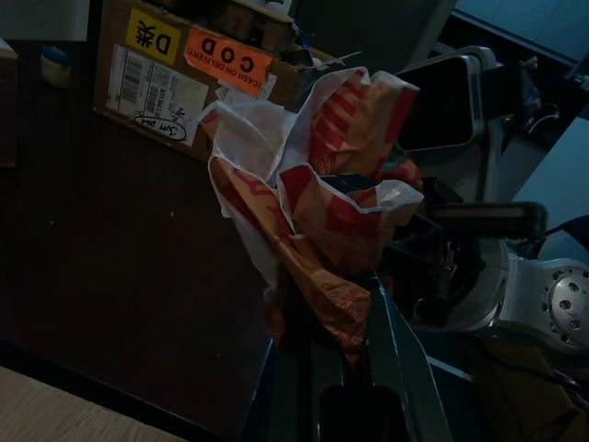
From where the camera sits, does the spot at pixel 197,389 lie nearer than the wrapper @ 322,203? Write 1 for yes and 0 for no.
0
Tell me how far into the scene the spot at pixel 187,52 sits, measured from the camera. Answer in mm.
~549mm.
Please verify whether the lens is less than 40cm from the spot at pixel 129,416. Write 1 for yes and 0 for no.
1
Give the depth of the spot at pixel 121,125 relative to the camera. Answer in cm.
~60.4cm.
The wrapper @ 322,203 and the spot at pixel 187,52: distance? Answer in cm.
~55.7cm.
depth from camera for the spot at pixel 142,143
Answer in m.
~0.578m.
